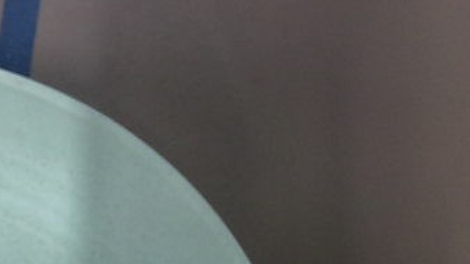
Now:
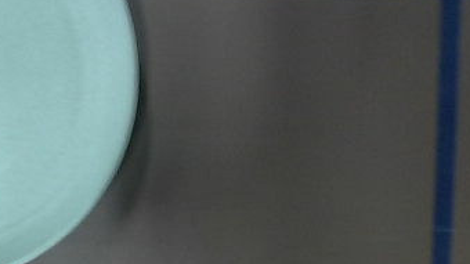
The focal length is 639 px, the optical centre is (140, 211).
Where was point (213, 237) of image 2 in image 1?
out of view
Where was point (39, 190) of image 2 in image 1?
out of view
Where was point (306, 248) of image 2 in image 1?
out of view
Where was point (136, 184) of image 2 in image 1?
out of view
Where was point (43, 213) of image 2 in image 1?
out of view
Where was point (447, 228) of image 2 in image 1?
out of view
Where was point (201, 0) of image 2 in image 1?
out of view
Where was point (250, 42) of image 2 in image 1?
out of view
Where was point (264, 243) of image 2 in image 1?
out of view
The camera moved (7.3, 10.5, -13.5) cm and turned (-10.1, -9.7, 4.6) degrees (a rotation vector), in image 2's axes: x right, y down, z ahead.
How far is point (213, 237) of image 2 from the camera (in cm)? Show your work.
In image 1: out of view, so can't triangulate
Depth by eye ~ 32.2 cm
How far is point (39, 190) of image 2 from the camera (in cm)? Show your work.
In image 1: out of view, so can't triangulate
Depth by eye ~ 31.3 cm
